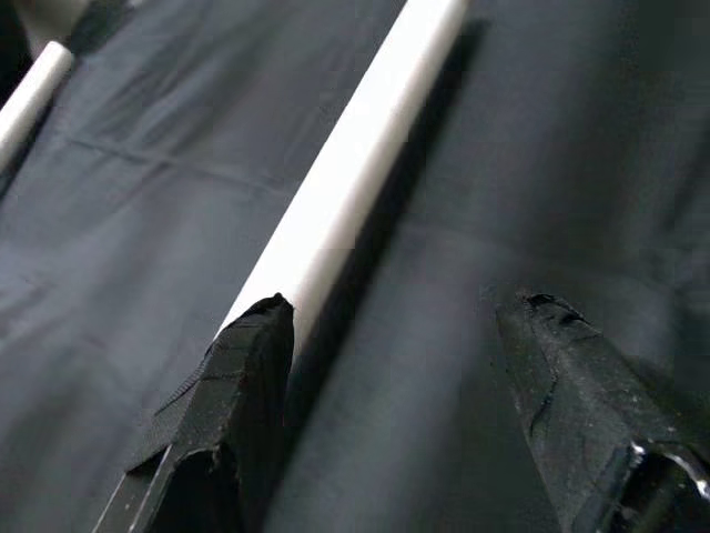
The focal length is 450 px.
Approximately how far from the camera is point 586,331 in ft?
0.245

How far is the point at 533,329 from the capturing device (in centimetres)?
8.3

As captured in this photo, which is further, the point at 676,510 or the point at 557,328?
the point at 557,328

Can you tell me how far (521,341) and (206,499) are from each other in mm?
60

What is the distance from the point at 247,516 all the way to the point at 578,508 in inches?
1.94

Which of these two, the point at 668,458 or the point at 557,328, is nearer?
the point at 668,458

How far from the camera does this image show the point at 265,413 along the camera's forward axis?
0.077 m

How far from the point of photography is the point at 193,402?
0.066 m

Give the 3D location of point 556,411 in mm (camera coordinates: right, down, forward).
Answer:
(33, 25, 73)

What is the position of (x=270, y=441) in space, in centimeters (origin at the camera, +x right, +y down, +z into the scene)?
(-1.5, 3.2, 7.9)

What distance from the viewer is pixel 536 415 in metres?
0.079

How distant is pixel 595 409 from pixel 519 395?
0.071 feet

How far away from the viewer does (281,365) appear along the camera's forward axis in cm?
8.9

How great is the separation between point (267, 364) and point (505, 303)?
0.164 ft

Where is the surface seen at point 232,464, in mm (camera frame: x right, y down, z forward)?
(-17, 28, 62)

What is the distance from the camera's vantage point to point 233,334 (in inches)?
3.19

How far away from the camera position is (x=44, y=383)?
21.9 centimetres

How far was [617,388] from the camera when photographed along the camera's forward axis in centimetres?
6.4

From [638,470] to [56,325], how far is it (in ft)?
0.871

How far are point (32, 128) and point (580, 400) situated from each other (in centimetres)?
43.1

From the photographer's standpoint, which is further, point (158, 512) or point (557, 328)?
point (557, 328)
